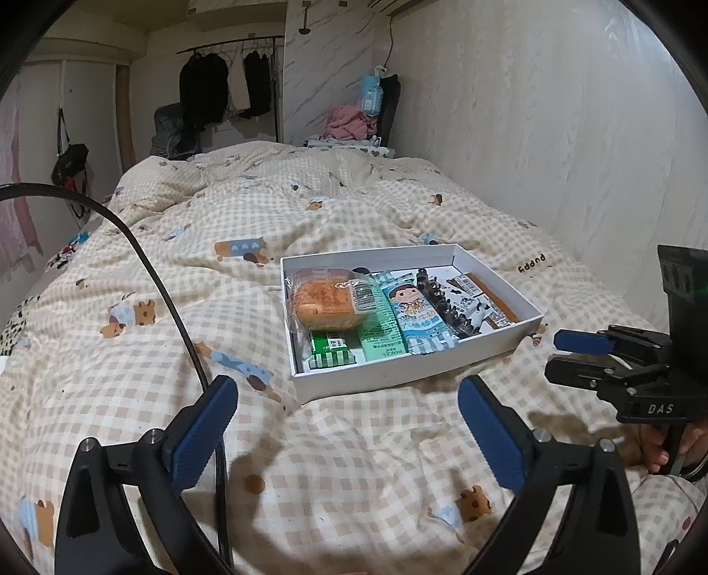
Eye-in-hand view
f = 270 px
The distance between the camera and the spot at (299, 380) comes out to 190 mm.
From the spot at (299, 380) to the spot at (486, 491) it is 170 mm.
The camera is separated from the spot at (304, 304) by 237 mm.
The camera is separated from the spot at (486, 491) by 149 mm.
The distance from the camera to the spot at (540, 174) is 585 mm.
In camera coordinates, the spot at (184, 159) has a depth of 1738 mm.
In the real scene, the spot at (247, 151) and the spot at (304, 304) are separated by 1062 mm, point to point.
